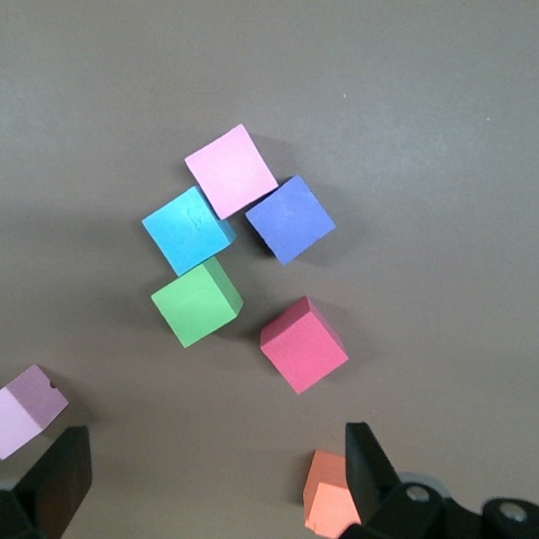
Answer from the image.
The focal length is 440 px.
Which way should the blue block at x=185, y=229 slide to get farther from the centre of the photo, left or right?
Left.
If the pink block at x=230, y=171 is pushed straight away from the lilac-pink block at x=18, y=412, which way does the pink block at x=230, y=171 slide in the image, right or left?
Right.
Put a dot at the midpoint of the lilac-pink block at x=18, y=412 and the green block at x=201, y=300: is the lilac-pink block at x=18, y=412 to the dot's right or left?
Left.
If arms enter from the left and right edges of the photo and the nearer arm always does the grasp, should the left arm take the blue block at x=185, y=229?
Yes.
